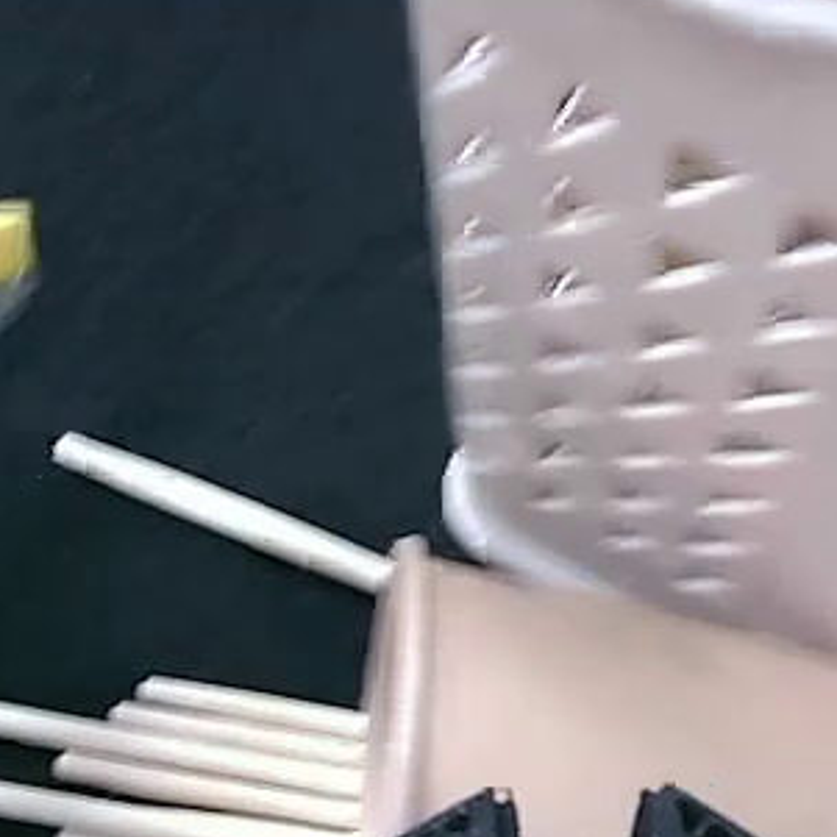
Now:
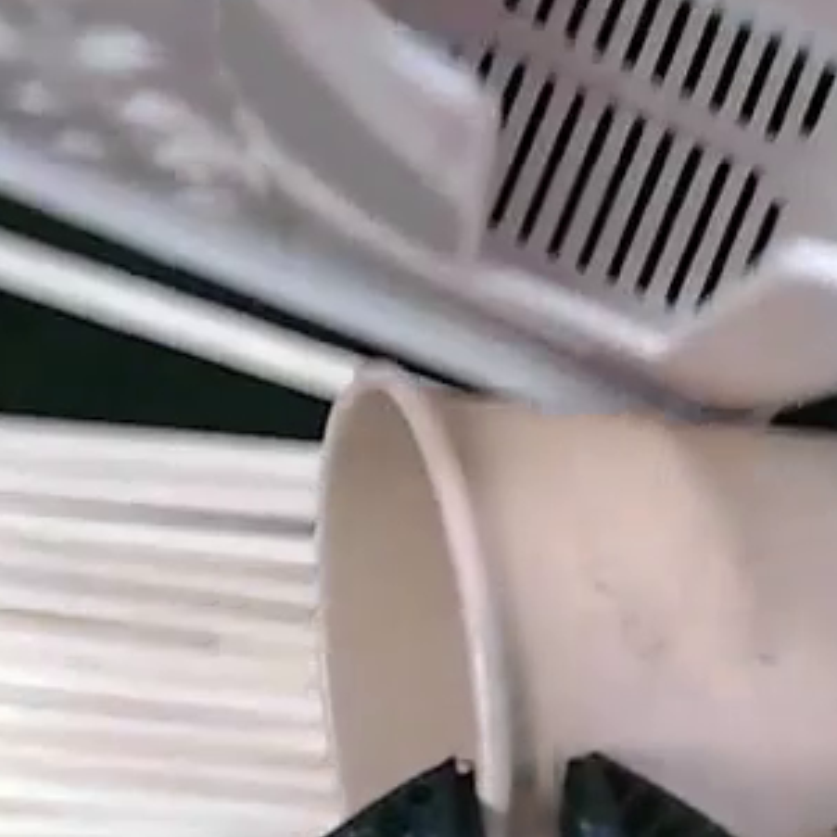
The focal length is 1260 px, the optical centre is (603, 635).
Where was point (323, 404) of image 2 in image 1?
hidden
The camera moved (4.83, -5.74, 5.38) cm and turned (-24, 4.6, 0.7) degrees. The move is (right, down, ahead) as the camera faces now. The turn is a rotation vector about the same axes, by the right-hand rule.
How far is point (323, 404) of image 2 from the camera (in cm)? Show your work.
Match in image 1: hidden, so can't triangulate
Depth by eye ≈ 18.2 cm
